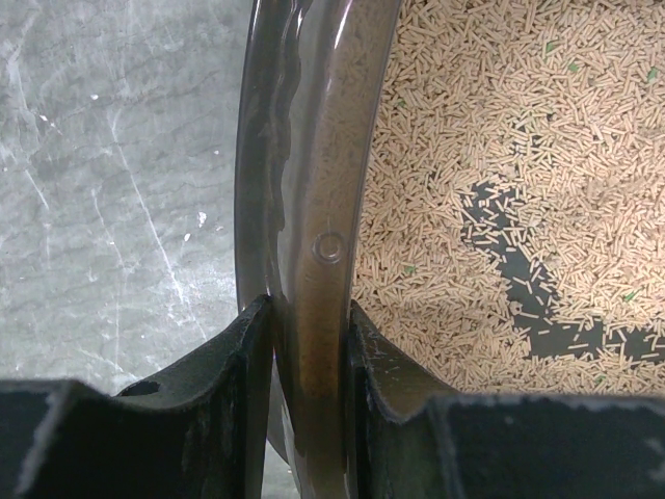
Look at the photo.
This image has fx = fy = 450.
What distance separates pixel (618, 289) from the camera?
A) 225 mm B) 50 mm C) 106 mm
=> A
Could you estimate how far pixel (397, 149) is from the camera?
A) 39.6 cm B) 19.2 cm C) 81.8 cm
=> B
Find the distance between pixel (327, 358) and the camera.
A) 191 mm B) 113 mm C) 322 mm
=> B
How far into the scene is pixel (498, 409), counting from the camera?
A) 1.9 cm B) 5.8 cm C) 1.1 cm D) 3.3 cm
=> D
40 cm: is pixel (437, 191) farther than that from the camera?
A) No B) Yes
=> A
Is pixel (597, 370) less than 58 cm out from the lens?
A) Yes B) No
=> A
